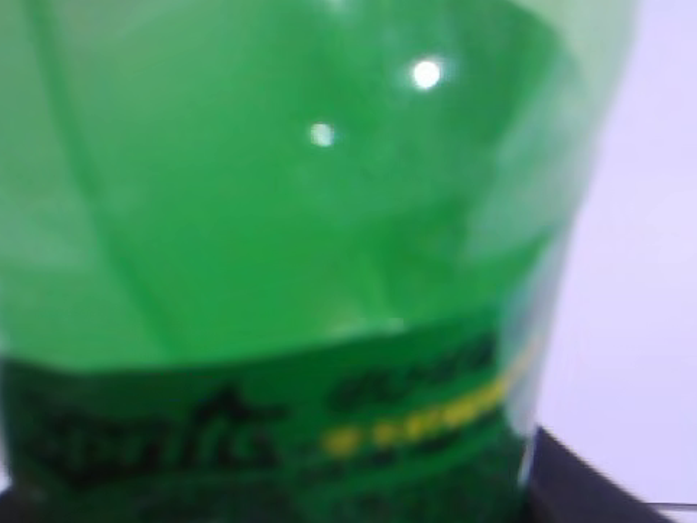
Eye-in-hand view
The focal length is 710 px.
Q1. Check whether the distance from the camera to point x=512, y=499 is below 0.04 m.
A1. No

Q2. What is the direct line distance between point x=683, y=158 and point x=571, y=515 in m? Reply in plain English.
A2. About 0.242 m, straight-line.

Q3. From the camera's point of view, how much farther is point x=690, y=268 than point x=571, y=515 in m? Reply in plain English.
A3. That's about 0.192 m.

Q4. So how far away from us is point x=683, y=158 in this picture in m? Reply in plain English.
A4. Roughly 0.282 m from the viewpoint.

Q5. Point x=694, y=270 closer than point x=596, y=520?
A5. No

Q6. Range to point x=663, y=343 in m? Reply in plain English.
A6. About 0.259 m from the camera.

